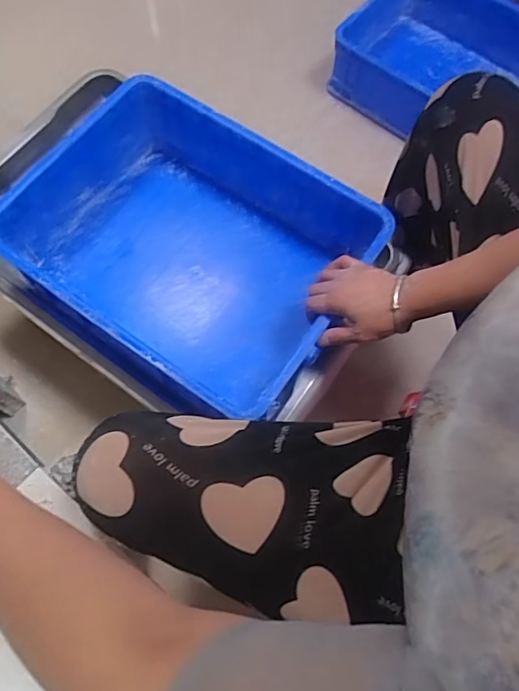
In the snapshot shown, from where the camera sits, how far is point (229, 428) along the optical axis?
46.8cm

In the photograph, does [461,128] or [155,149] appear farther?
[155,149]

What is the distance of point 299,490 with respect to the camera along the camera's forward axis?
435 millimetres

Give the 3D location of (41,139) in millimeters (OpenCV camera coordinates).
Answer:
(-344, -324, 813)

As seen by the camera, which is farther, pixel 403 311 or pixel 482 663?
pixel 403 311

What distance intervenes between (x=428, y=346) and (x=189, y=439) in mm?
629

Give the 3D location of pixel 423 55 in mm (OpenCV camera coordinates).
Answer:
(376, -667, 1197)

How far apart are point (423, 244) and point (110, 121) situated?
470 mm

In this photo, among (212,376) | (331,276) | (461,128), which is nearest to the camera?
(461,128)

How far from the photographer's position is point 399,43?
3.962ft

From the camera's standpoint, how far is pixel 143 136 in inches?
31.95

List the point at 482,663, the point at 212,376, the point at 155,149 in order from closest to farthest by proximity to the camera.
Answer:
the point at 482,663 → the point at 212,376 → the point at 155,149

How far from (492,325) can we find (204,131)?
623 mm

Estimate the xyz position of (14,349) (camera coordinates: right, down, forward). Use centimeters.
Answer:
(-44.5, 0.6, 93.9)

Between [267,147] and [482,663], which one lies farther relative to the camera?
[267,147]

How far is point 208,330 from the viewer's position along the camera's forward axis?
73.0cm

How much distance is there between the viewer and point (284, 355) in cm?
72.0

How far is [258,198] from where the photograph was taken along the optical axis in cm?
79.5

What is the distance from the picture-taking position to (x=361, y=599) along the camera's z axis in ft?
1.332

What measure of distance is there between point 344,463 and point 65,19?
1.475 meters

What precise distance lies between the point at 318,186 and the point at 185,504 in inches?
17.83

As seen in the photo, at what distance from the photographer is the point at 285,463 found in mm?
450

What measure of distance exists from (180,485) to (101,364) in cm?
32.0
